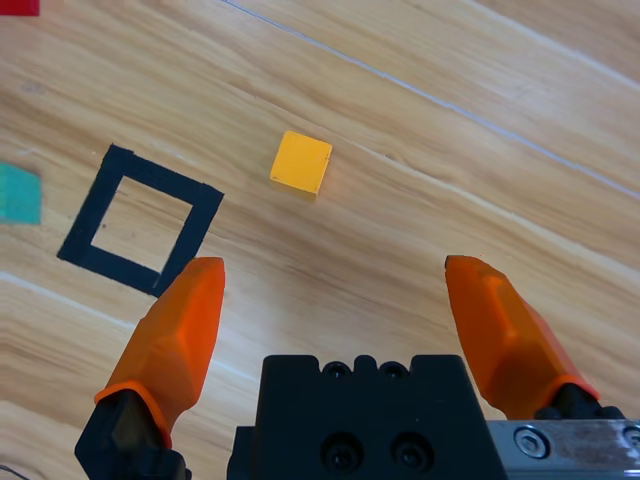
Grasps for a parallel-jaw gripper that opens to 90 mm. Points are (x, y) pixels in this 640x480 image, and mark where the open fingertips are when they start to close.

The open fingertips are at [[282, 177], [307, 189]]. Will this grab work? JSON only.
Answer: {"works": false, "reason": "too_narrow"}

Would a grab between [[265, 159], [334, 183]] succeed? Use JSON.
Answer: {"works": true}

